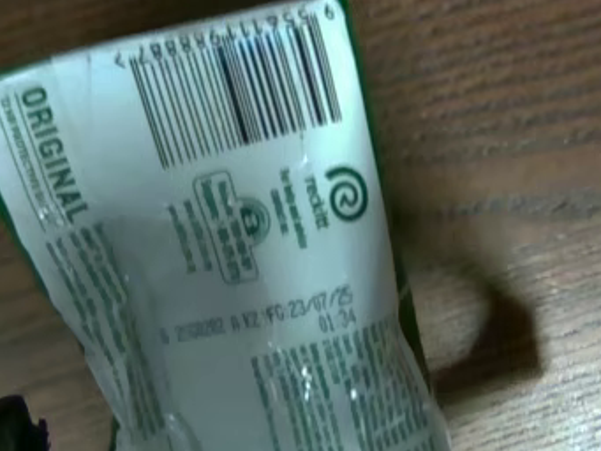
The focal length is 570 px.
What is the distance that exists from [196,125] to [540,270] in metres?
0.073

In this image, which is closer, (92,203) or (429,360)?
(92,203)

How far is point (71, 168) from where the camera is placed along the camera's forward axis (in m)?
0.074

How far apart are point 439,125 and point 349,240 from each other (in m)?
0.041

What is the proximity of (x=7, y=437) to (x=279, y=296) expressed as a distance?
1.86 inches

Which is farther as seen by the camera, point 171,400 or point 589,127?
point 589,127

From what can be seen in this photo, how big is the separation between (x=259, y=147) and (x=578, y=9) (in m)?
0.071

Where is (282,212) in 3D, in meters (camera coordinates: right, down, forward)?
(-0.002, -0.002, 0.075)

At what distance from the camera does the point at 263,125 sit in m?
0.075

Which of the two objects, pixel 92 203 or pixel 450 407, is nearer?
pixel 92 203

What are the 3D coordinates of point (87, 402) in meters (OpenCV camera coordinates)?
(-0.041, 0.034, 0.111)

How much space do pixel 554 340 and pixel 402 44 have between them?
6.4 centimetres

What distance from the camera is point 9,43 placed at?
0.341ft

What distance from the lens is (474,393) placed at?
0.112m

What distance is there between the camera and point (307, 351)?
3.04 inches

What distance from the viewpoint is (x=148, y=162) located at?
73mm

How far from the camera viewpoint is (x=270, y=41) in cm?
7.5

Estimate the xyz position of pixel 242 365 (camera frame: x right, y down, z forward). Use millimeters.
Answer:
(-8, 19, 77)

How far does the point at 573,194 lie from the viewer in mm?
109

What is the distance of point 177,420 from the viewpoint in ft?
0.257

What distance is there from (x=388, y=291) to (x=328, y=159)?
0.068 ft
